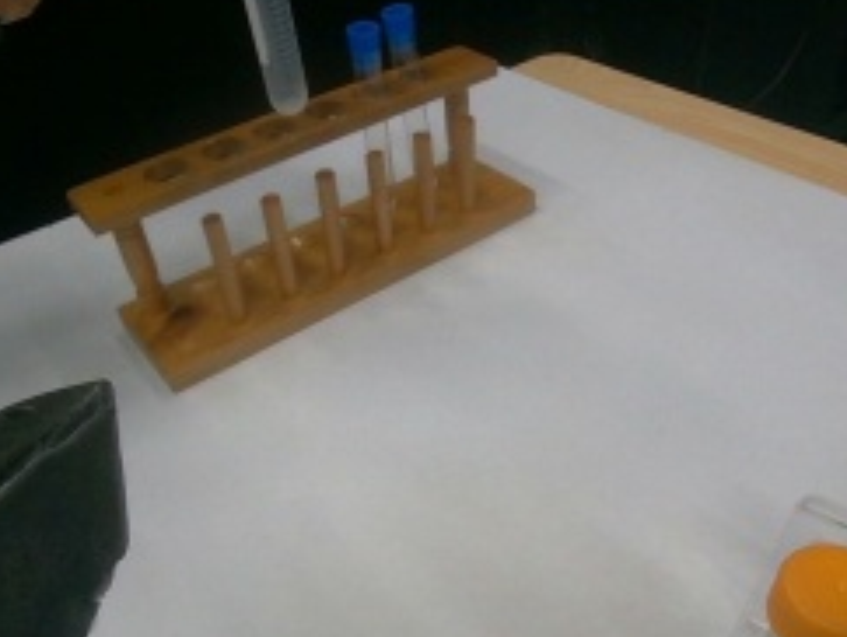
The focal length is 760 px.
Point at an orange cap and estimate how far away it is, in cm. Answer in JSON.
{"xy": [831, 617], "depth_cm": 13.4}
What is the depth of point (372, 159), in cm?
38.7
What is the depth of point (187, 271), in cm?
44.7
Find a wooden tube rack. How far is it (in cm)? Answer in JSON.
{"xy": [201, 320], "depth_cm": 38.7}
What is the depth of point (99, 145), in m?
1.12
